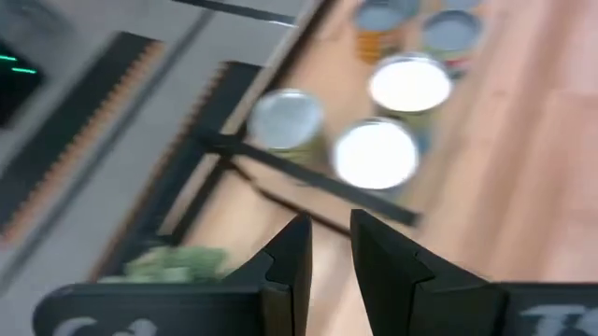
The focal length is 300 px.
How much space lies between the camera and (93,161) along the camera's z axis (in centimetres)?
171.0

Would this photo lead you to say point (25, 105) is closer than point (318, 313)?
No

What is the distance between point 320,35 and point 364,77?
162mm

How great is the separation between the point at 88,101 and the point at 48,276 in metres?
1.080

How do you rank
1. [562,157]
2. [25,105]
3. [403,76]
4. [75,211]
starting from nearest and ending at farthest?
[403,76]
[562,157]
[75,211]
[25,105]

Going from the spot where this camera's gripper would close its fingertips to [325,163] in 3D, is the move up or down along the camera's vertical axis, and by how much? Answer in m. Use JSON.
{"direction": "up", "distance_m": 0.027}

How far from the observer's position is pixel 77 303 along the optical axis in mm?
36

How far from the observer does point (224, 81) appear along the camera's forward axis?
167.5 centimetres

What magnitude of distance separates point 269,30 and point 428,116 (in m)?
1.738

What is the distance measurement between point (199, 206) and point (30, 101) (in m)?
2.449

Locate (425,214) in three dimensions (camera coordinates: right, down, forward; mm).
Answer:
(148, 52, 360)

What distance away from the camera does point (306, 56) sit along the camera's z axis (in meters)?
0.511

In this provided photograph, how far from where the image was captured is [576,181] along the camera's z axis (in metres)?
0.337

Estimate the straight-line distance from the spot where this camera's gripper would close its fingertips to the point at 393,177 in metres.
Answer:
0.149

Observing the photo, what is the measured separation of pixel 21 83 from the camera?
2.016 metres

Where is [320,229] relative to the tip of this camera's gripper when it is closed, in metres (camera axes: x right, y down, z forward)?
(0.013, 0.055, 0.272)

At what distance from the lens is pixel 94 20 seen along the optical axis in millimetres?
2297

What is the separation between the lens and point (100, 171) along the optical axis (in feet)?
5.478

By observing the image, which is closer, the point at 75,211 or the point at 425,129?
the point at 425,129

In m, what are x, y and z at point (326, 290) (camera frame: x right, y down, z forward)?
(0.029, 0.139, 0.349)

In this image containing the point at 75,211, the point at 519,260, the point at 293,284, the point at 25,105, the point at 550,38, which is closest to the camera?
the point at 293,284

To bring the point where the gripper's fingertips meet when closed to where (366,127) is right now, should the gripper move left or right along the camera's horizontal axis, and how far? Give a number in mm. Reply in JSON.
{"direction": "right", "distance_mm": 47}

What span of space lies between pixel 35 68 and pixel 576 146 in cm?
282.7

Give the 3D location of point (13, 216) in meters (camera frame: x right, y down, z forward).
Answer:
(-1.617, 0.255, 1.680)

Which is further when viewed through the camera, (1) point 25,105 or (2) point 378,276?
(1) point 25,105

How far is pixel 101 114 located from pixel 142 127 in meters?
0.363

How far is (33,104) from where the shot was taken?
6.749ft
